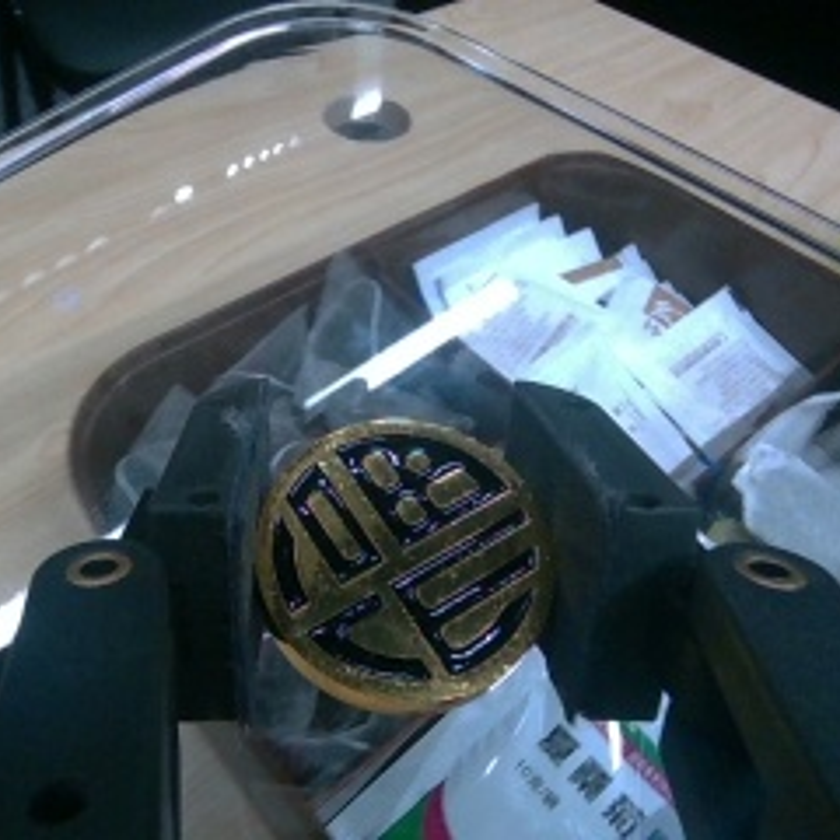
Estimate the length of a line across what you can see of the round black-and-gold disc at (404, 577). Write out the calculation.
Real span ≈ 3.6 cm
Edge pixels: (404, 421), (404, 712)
Span in pixels = 712 − 421 = 291 px
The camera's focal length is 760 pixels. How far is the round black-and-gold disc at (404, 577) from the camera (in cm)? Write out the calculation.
Distance from the camera = focal length × real span ÷ span in pixels = 760 × 3.6 ÷ 291 = 9.4 cm
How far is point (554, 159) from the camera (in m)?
0.299
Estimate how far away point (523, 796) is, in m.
0.165
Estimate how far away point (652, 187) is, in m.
0.297
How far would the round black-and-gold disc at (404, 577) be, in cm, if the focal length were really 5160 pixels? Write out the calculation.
Distance from the camera = focal length × real span ÷ span in pixels = 5160 × 3.6 ÷ 291 = 63.8 cm
